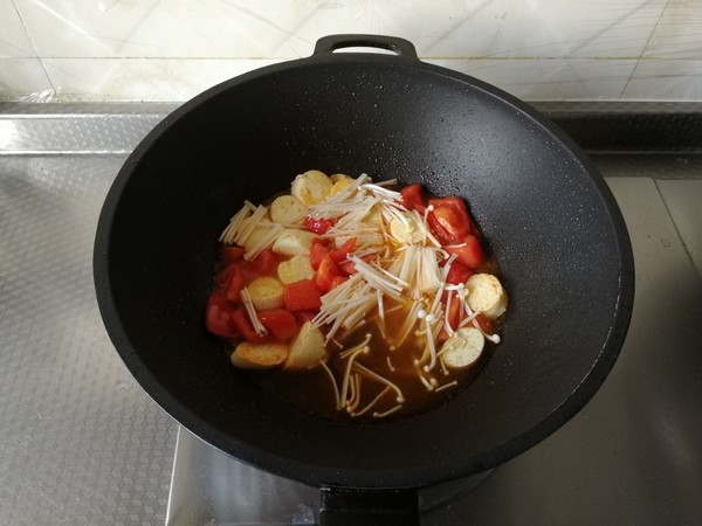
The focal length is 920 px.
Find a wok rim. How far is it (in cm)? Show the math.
Pixel: (328, 470)
Endpoints: (98, 297), (627, 325)
Span in the image = sqrt((627 - 98)^2 + (325 - 297)^2) = 530 px
True span ≈ 27.4 cm
Depth = focal length * true span / span in the image = 920 * 27.4 / 530 = 47.6 cm
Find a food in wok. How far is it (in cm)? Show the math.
Pixel: (356, 296)
Endpoints: (215, 277), (503, 312)
Span in the image = sqrt((503 - 215)^2 + (312 - 277)^2) = 290 px
True span ≈ 19.4 cm
Depth = focal length * true span / span in the image = 920 * 19.4 / 290 = 61.5 cm
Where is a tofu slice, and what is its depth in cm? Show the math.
Pixel: (259, 354)
Endpoints: (229, 358), (288, 352)
Span in the image = sqrt((288 - 229)^2 + (358 - 352)^2) = 59 px
True span ≈ 3.7 cm
Depth = focal length * true span / span in the image = 920 * 3.7 / 59 = 57.7 cm
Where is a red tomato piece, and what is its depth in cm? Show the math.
Pixel: (220, 317)
Endpoints: (212, 292), (227, 337)
Span in the image = sqrt((227 - 212)^2 + (337 - 292)^2) = 47 px
True span ≈ 3.0 cm
Depth = focal length * true span / span in the image = 920 * 3.0 / 47 = 58.7 cm
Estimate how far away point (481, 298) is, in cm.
61.0
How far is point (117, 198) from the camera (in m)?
0.53
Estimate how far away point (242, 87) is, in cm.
60.1
